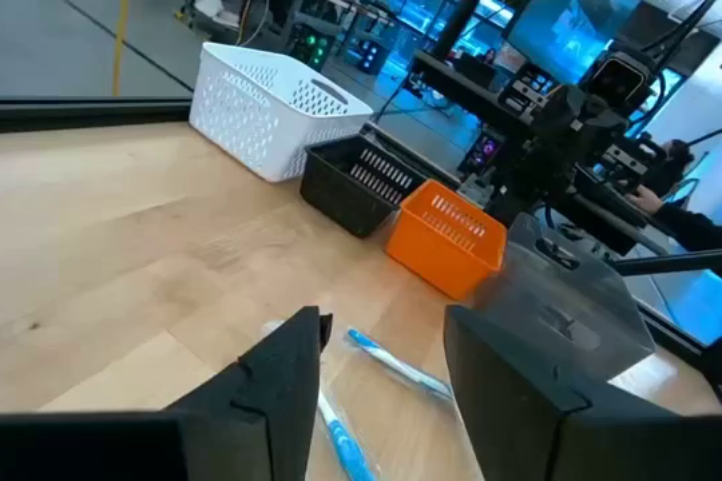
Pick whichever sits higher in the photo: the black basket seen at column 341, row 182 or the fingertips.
the black basket seen at column 341, row 182

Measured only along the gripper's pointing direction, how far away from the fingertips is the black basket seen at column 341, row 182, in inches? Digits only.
12.7

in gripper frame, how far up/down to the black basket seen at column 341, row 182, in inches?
down by 1.2

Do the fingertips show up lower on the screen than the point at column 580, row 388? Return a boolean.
false

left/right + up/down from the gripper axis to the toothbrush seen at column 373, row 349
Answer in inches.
right by 0.5, down by 4.7

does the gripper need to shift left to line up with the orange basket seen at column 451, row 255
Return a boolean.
false

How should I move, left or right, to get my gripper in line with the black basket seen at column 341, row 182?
left

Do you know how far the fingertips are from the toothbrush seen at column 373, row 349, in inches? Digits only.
8.2

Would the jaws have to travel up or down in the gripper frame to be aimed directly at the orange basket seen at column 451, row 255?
down

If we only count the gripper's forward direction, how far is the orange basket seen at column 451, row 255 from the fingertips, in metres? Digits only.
0.289

